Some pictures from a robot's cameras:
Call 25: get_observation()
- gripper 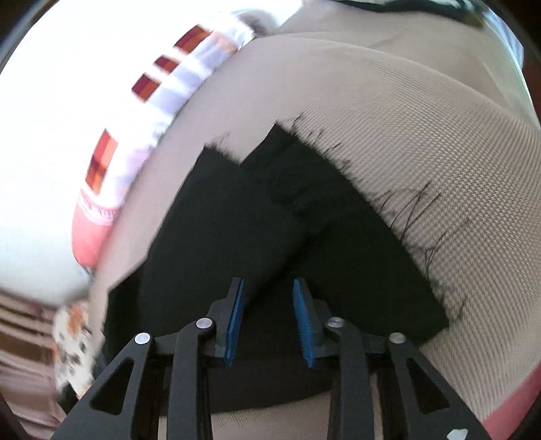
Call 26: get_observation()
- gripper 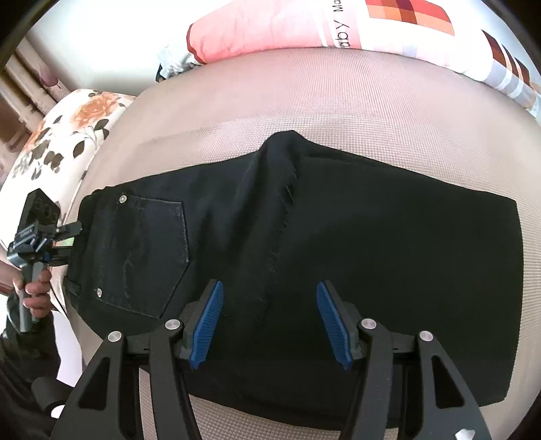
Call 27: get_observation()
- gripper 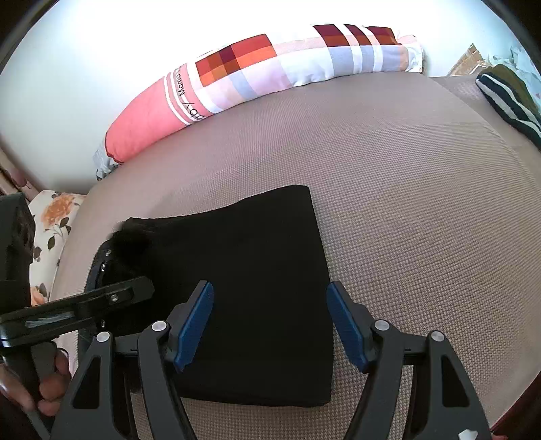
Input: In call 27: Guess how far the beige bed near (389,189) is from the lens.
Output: 18.9 centimetres
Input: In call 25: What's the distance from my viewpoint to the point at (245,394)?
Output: 13.3 centimetres
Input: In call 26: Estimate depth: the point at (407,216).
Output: 13.8 centimetres
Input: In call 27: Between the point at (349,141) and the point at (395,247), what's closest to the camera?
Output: the point at (395,247)
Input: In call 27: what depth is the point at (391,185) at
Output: 19.0 centimetres
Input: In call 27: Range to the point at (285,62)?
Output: 31.8 centimetres
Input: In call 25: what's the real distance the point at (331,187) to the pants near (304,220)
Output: 3.2 centimetres
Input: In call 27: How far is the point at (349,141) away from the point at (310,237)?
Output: 15.2 centimetres
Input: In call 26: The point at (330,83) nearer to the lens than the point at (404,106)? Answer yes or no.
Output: no
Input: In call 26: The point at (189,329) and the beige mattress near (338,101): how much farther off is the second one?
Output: 14.1 centimetres
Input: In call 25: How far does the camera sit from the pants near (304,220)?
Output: 14.9 centimetres
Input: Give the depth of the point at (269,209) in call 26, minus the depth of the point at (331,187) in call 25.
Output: 2.3 centimetres
